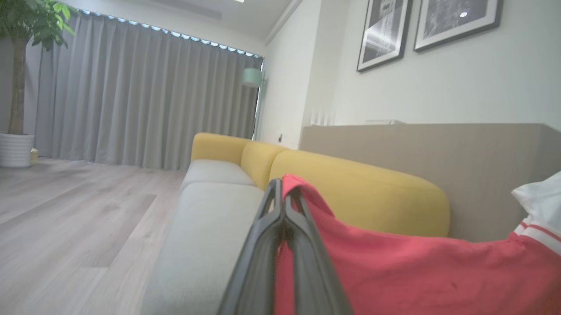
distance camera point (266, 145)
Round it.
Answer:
Roughly 2.1 m.
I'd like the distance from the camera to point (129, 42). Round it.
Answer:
Estimated at 3.0 m.
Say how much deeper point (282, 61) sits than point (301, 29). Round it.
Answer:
That's about 0.5 m.
